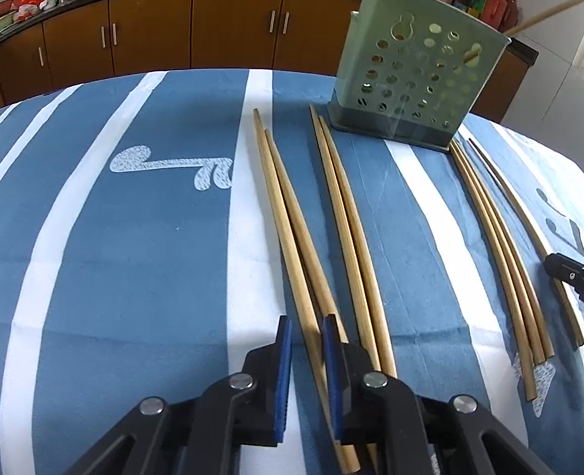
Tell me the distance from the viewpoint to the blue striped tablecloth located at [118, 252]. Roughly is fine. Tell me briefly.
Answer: Depth: 6 inches.
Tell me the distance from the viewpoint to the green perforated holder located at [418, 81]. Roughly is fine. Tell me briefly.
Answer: Depth: 8 inches.
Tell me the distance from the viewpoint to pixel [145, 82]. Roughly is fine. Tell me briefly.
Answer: Depth: 11 inches.
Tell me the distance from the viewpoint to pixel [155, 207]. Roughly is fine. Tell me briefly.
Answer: Depth: 6 inches.
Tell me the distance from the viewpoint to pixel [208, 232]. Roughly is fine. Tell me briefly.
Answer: Depth: 6 inches.
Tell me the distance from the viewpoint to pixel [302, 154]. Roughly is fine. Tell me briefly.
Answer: Depth: 8 inches.
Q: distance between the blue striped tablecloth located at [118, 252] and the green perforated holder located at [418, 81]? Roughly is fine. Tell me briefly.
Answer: Straight line: 10 inches.
